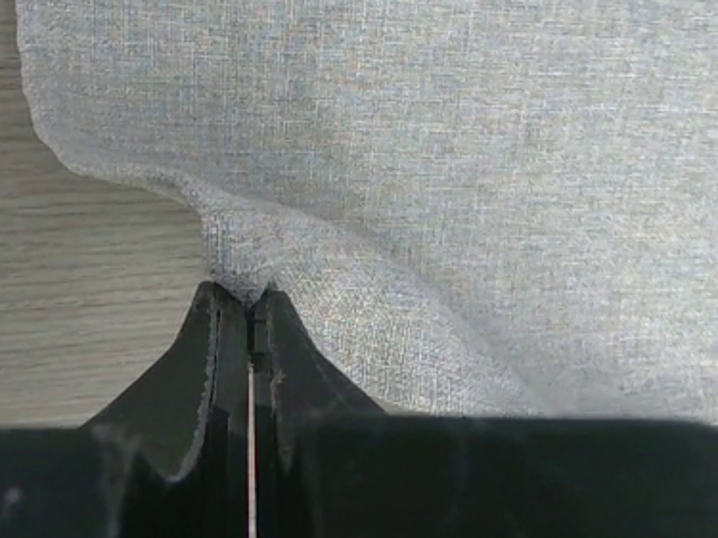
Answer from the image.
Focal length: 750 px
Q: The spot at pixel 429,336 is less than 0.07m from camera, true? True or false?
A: false
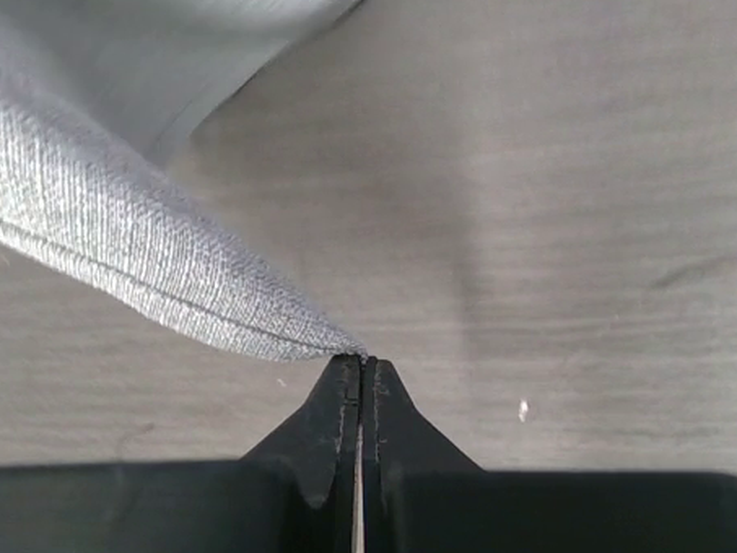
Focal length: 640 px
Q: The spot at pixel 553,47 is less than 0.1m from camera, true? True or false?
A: false
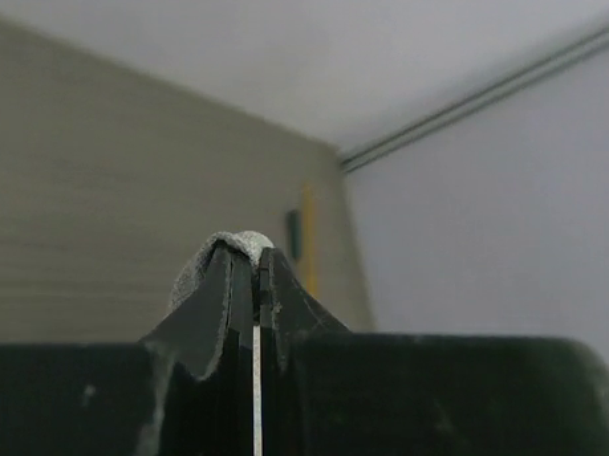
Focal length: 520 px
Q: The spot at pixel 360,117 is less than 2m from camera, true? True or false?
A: true
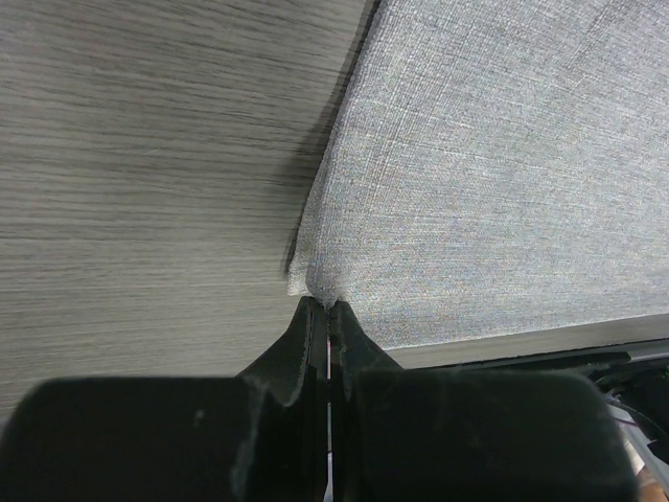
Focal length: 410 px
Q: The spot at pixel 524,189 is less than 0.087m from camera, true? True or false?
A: false
